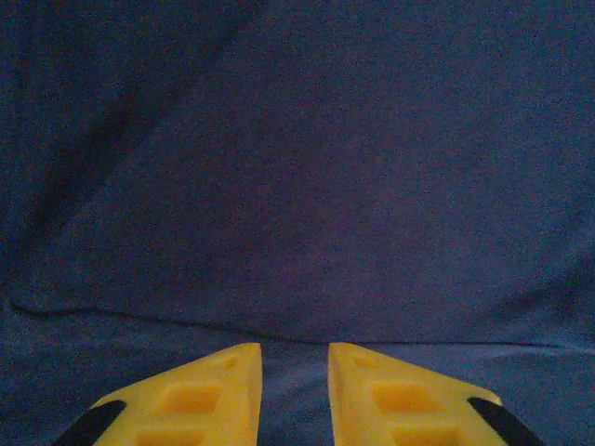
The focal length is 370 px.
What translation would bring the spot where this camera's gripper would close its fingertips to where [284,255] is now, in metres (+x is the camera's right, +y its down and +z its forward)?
(-0.003, -0.025, 0.023)

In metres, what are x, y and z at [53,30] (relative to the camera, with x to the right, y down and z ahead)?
(-0.055, -0.045, 0.083)

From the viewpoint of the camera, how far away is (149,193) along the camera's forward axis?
0.101m

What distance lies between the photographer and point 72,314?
10.8 cm

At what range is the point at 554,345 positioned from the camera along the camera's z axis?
17.2 centimetres

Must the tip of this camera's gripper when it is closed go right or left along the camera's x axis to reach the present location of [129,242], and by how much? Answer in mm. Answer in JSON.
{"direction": "left", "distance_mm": 48}

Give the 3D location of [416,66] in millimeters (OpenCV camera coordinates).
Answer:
(37, -47, 108)

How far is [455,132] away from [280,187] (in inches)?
2.41

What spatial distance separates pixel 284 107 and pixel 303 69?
11 millimetres

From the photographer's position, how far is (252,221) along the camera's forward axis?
0.361 feet

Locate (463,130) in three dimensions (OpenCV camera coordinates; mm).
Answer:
(57, -31, 120)

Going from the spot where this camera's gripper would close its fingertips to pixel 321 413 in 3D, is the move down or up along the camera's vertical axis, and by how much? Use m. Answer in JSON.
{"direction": "down", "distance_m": 0.042}

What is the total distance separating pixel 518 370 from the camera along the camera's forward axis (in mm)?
172

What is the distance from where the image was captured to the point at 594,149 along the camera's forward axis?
13.5 cm

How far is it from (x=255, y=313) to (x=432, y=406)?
6.8 cm

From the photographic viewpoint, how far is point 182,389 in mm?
71

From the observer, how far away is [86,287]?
0.348ft

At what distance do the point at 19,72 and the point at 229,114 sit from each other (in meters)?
0.049

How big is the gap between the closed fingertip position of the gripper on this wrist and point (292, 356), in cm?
4.2

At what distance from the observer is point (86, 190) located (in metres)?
0.097

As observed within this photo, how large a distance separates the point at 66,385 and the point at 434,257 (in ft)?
0.434

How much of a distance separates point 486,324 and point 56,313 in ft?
0.527

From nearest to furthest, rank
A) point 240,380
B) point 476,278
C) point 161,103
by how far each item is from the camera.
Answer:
point 240,380, point 161,103, point 476,278

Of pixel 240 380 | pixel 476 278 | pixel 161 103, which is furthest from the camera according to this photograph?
pixel 476 278

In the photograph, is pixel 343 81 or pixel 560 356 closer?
pixel 343 81

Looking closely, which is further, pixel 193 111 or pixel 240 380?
pixel 193 111

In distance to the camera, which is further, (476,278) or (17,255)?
(476,278)
